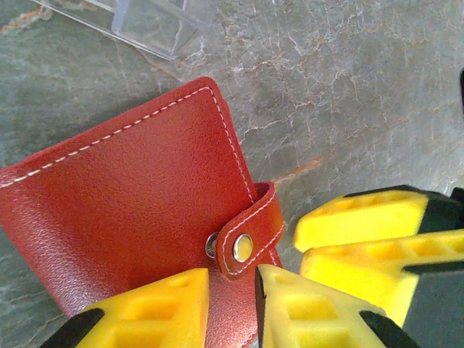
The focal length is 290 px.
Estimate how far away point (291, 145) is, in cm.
14.4
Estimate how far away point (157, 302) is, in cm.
7.2
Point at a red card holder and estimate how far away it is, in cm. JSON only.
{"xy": [113, 210], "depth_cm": 7.6}
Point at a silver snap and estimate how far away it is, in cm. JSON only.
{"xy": [243, 243], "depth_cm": 10.0}
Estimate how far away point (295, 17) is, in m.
0.133
